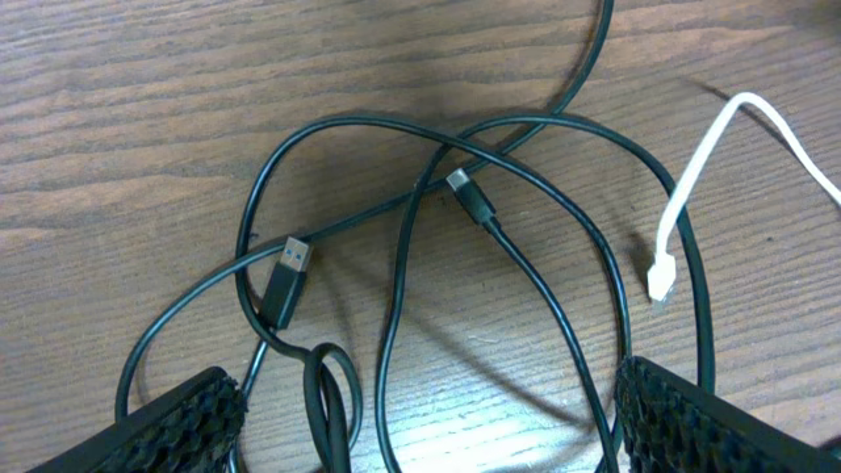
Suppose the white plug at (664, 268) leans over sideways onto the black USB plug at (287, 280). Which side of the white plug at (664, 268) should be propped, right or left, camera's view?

Left

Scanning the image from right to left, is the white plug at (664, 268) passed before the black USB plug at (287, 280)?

Yes

